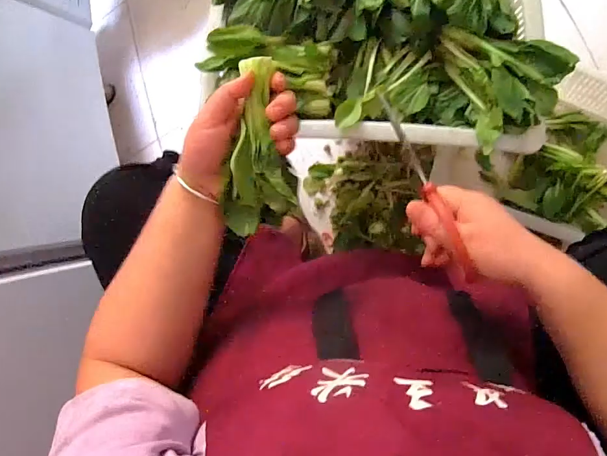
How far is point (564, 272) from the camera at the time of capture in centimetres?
25.7

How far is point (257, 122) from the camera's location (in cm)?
31.8

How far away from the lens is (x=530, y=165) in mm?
686

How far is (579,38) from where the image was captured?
2.217 feet

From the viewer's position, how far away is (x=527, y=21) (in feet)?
1.324

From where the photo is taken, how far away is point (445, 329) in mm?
336

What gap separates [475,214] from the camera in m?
0.292

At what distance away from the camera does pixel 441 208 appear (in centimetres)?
29.2
